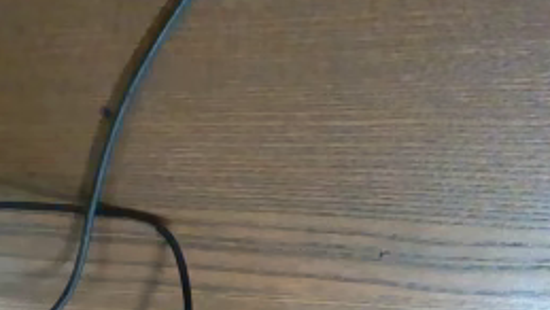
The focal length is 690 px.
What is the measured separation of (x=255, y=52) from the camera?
27.0 cm

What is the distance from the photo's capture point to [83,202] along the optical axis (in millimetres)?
291

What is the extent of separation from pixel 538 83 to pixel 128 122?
0.492 ft

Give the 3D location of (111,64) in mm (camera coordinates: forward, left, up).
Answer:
(275, 66, 37)

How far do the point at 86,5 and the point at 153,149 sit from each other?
64 mm

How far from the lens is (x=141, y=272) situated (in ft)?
0.977

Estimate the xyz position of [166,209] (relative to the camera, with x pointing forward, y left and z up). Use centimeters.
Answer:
(28.9, 4.6, -2.3)

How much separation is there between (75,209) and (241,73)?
0.093 metres

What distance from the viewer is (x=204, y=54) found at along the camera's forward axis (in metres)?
0.272

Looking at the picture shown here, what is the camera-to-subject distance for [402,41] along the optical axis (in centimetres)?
26.6

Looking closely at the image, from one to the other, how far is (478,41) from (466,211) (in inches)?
2.47

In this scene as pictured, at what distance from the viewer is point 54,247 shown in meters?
0.298

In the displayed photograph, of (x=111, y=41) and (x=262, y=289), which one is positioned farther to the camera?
(x=262, y=289)

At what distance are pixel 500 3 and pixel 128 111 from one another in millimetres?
139

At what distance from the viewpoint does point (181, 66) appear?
273 mm

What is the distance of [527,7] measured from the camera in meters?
0.262

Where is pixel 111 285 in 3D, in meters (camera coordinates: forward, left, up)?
(0.301, 0.073, -0.059)

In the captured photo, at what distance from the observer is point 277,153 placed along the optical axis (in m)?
0.280

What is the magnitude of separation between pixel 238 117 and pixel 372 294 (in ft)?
0.296
